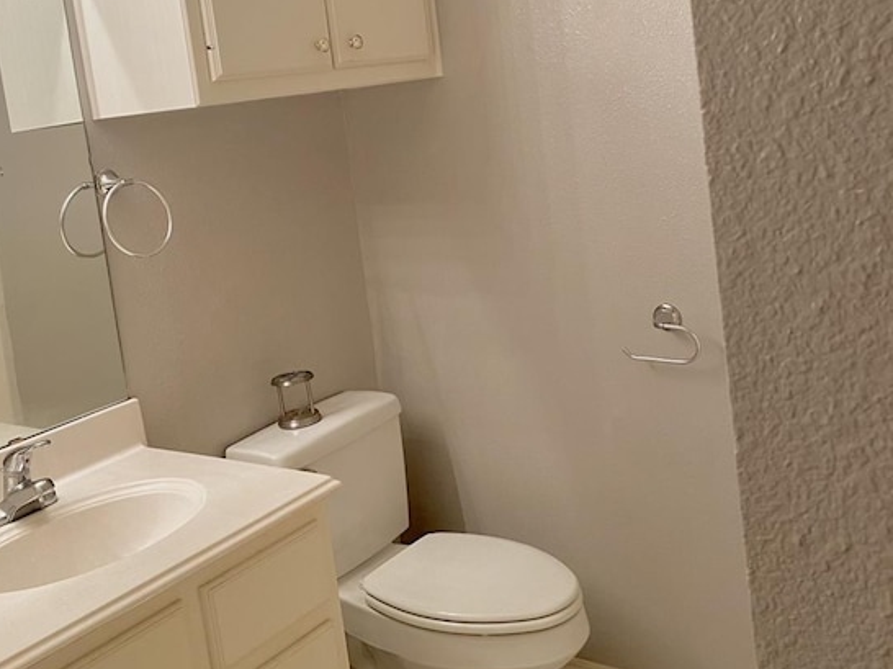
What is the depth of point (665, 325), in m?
2.312
